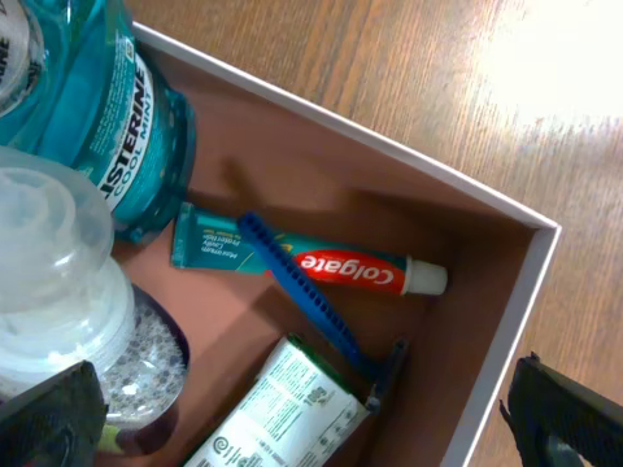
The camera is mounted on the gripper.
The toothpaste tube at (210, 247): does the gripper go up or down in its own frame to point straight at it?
Down.
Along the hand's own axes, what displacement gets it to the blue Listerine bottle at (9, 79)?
60 mm left, 63 mm up, 20 mm forward.
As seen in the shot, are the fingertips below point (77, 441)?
Nope.
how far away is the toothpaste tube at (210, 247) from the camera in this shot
Approx. 219 mm.
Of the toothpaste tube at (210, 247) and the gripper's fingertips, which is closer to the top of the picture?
The toothpaste tube at (210, 247).
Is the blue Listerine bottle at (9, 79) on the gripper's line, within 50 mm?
Nope.
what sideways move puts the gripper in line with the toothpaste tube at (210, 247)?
50 mm left.
